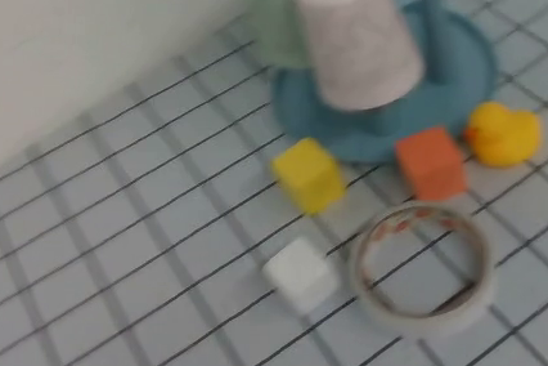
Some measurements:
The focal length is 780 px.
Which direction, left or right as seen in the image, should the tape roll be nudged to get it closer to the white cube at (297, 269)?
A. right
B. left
B
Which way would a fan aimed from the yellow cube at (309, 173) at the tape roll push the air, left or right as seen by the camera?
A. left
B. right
B
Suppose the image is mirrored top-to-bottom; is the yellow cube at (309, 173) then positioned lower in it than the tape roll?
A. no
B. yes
B
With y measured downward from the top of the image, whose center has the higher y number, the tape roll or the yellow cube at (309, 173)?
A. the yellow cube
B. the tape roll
B
